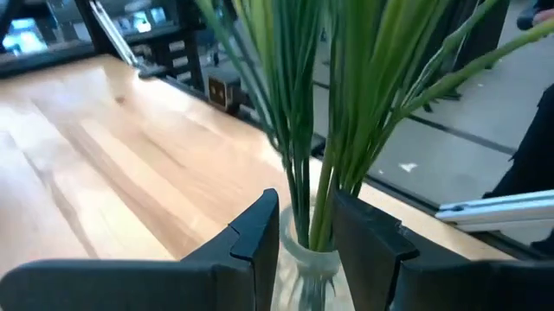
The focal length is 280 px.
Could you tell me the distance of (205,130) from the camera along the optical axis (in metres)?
0.408

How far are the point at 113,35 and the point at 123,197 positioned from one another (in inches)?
19.45

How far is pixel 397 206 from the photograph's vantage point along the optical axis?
289mm

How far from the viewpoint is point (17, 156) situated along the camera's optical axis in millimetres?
358

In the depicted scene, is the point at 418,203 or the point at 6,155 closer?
the point at 418,203

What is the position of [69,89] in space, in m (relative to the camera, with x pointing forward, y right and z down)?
(0.520, -0.393, -0.129)

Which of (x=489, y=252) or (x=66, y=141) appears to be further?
(x=66, y=141)

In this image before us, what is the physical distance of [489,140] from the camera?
1.513m

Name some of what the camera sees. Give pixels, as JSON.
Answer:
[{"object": "clear glass vase", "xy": [308, 269]}]

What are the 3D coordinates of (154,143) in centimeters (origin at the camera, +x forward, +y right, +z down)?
(38.0, -17.0, -2.0)

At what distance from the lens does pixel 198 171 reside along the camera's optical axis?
1.099 feet

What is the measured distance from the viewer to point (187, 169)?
0.338m

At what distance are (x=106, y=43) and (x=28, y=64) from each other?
0.514 ft

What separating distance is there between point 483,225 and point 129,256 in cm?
29.9

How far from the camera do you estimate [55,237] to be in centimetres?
26.1

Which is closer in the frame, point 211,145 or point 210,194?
point 210,194

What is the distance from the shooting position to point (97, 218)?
0.915 feet

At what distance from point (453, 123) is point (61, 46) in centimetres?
184.2
